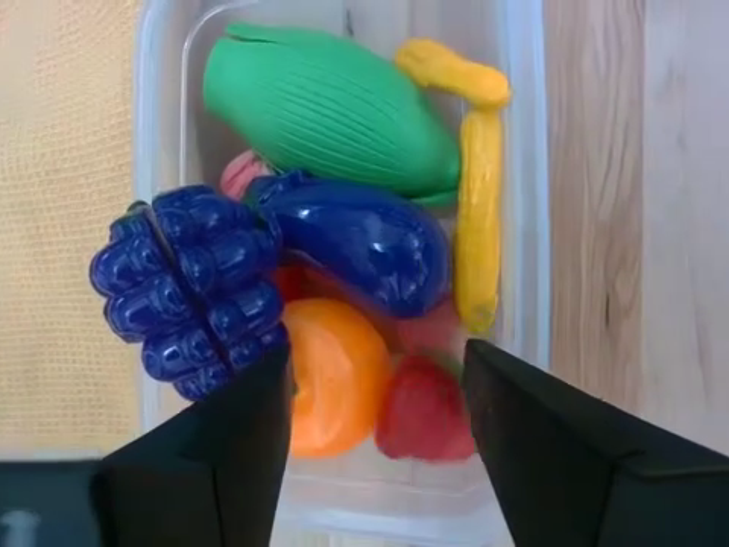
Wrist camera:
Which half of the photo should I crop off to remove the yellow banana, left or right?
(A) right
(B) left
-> (A)
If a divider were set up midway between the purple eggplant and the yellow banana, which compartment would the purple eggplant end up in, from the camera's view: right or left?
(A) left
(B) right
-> (A)
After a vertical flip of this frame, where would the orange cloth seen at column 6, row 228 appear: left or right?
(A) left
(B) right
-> (A)
